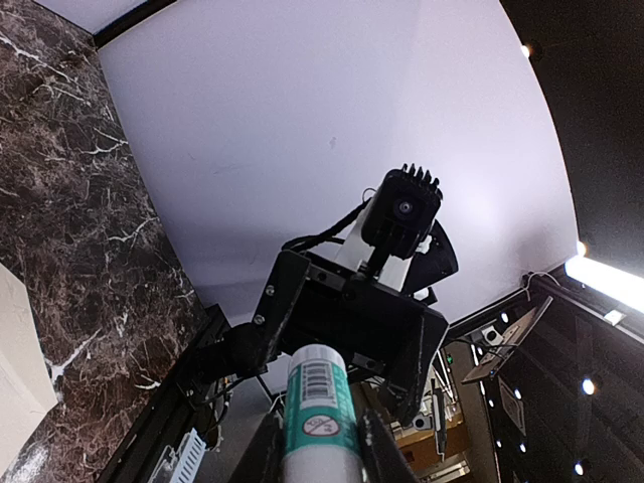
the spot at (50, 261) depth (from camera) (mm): 328
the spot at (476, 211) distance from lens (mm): 731
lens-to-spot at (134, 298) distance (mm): 474
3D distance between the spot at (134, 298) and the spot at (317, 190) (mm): 425
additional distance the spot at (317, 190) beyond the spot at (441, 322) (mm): 525
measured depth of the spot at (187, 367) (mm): 512
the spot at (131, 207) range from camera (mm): 565
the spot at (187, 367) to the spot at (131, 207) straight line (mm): 299
